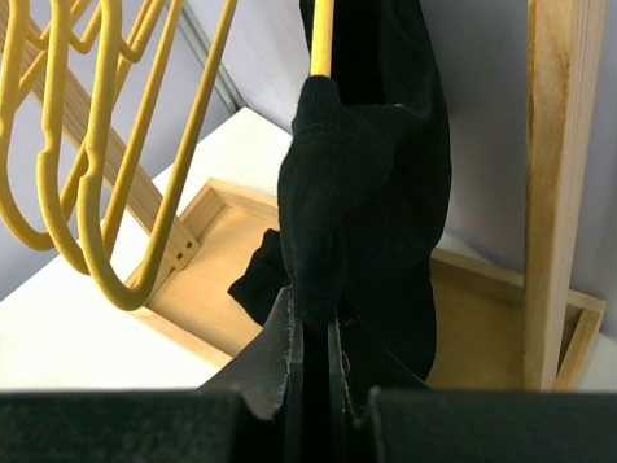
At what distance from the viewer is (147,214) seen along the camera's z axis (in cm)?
68.9

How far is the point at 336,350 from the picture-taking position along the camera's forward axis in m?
0.095

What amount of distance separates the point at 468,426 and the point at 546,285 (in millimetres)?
287

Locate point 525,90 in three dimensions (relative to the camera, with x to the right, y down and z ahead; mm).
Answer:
(166, -108, 382)

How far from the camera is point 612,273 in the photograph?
1.483 feet

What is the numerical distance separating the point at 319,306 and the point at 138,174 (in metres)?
0.595

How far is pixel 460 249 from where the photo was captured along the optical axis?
0.632 m

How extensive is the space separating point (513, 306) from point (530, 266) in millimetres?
298

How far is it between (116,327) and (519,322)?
0.555 m

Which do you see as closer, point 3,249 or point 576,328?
point 576,328

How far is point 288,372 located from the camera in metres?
0.084

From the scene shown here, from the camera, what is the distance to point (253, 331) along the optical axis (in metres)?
0.660

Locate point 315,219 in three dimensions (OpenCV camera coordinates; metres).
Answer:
(0.002, -0.003, 0.117)

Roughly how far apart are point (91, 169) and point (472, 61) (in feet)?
0.994

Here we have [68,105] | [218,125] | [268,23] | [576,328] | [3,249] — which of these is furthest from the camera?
[218,125]

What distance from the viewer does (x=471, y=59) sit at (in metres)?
0.403

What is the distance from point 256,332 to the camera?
0.658 metres

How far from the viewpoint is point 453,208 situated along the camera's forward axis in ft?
1.969

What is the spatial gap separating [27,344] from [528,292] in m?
0.765

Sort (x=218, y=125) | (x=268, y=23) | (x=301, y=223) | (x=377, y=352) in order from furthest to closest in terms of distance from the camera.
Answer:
(x=218, y=125) → (x=268, y=23) → (x=301, y=223) → (x=377, y=352)

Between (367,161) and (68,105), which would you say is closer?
(367,161)

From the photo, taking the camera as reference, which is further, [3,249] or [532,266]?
[3,249]

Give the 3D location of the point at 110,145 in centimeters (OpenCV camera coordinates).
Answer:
(-23.7, -10.2, 61.4)
